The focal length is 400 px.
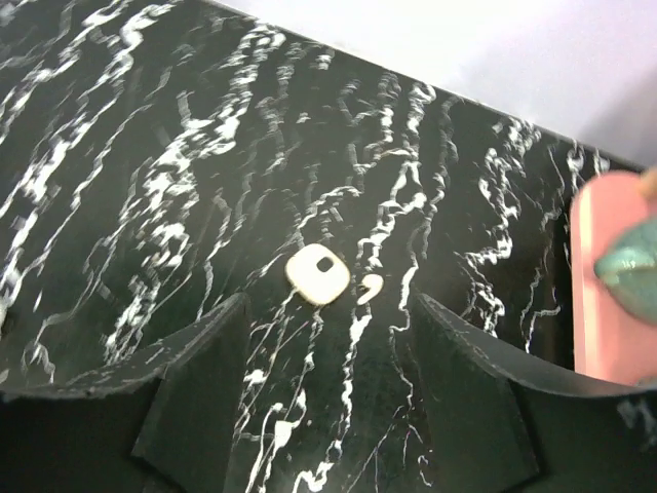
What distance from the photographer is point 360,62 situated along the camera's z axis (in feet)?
1.700

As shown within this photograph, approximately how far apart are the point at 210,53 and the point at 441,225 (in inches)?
13.13

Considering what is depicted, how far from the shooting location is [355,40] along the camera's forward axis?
1.656 ft

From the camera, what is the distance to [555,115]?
0.519 m

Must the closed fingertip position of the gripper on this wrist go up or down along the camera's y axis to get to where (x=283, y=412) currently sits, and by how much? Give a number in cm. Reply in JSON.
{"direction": "down", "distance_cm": 11.1}

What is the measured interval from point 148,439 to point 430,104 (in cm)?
51.8

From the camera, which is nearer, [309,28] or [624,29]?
[624,29]

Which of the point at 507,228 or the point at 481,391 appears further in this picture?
the point at 507,228

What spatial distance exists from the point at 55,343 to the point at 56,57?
1.018 feet

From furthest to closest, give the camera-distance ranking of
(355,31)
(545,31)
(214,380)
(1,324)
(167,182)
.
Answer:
1. (355,31)
2. (545,31)
3. (167,182)
4. (1,324)
5. (214,380)

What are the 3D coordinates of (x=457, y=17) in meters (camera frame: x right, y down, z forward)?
(0.141, -0.262, 0.449)

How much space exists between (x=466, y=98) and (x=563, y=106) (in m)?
0.119

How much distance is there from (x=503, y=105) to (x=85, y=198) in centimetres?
50.0

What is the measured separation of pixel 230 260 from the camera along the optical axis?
36.8 centimetres

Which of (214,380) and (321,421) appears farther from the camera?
(321,421)

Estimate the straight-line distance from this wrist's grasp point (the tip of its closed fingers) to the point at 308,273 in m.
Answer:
0.210

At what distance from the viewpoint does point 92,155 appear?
1.256 ft

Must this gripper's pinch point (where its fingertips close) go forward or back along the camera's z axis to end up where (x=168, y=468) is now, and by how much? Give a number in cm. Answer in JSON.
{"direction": "back", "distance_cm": 7.1}

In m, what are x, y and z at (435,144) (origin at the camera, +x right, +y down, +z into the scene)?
(0.124, -0.128, 0.483)

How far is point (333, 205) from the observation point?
416mm

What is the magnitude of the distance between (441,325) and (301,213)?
0.307 meters

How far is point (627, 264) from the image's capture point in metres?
0.349

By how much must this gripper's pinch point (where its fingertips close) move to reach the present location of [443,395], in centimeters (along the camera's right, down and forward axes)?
(3.1, 1.9, -4.4)

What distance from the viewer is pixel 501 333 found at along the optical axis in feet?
1.294

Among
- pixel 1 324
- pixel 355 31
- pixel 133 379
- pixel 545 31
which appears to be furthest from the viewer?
pixel 355 31

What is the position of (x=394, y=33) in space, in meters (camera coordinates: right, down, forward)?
(0.075, -0.263, 0.483)

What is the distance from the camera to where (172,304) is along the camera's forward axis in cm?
34.0
